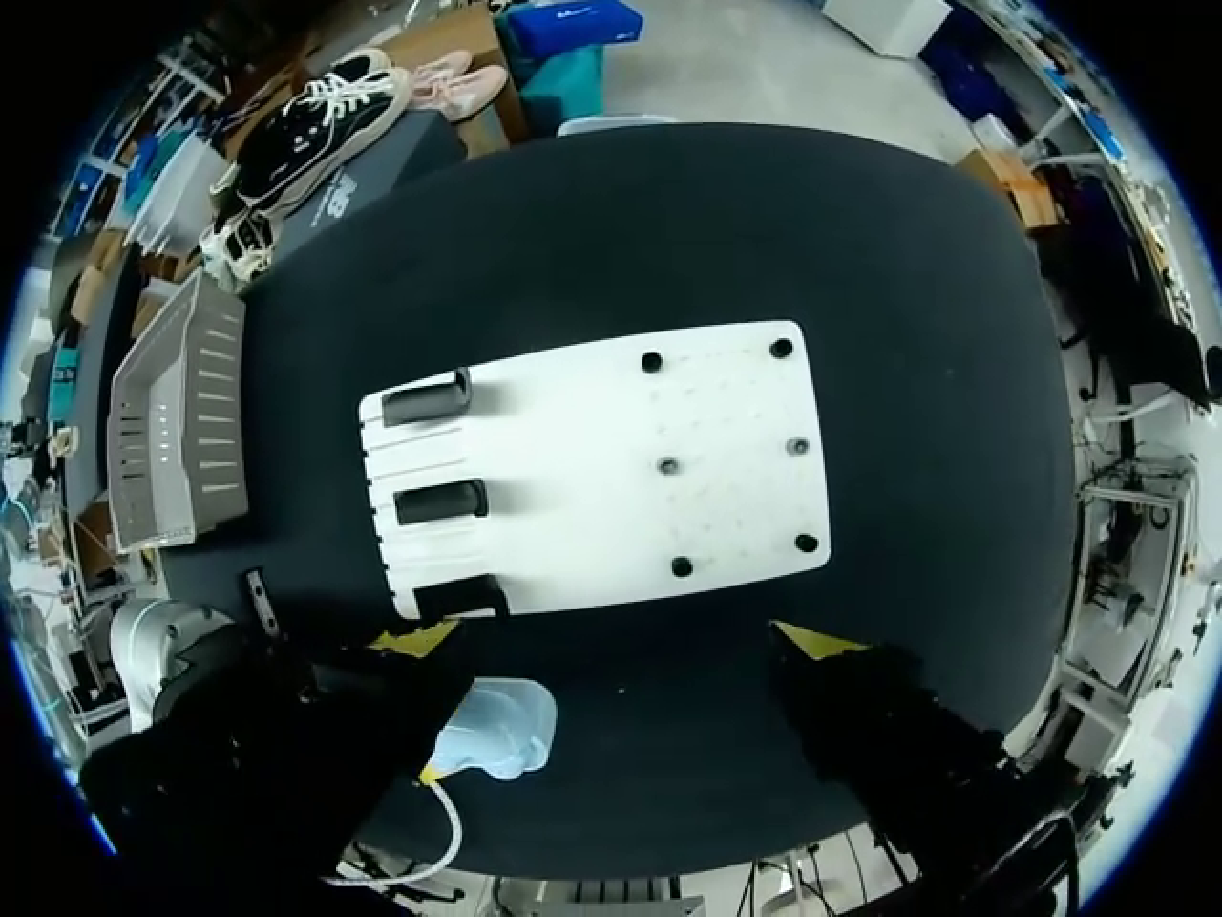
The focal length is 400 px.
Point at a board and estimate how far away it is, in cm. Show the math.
Location: (611, 469)
Endpoints: (577, 344), (614, 603)
Size in pixels = √((614 − 577)² + (603 − 344)²) = 262 px
Actual size ≈ 15.9 cm
Depth = focal length × actual size ÷ size in pixels = 400 × 15.9 ÷ 262 = 24.3 cm
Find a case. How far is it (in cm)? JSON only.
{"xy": [491, 728], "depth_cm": 9.2}
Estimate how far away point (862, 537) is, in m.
0.24
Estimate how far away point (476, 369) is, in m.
0.23
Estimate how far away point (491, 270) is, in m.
0.23
